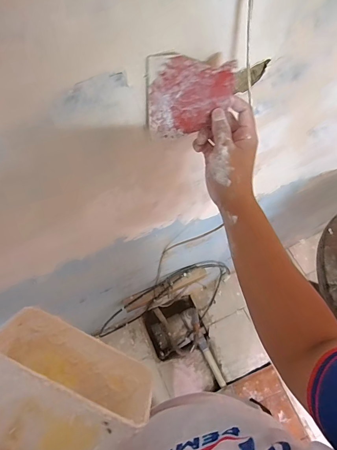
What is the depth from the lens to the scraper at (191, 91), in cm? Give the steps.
Opposite edges: (147, 93), (233, 93)
True size across the view ~ 11.1 cm
Size in the image = 233 - 147 = 86 px
Focal length ~ 310 px
Distance from the camera = focal length * true size / size in the image = 310 * 11.1 / 86 = 40.0 cm
